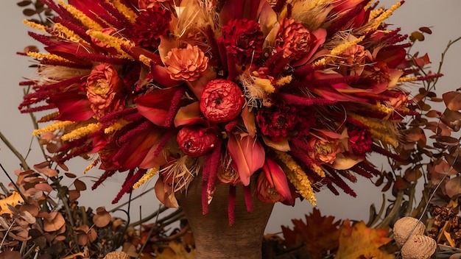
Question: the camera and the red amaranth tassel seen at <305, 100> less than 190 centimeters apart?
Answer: Yes

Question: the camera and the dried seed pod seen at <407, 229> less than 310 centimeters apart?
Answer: Yes

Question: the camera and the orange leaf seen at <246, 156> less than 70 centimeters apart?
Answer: No

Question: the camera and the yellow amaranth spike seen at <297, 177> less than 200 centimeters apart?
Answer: Yes

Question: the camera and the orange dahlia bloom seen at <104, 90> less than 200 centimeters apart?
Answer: Yes

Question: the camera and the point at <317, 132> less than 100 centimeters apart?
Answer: No

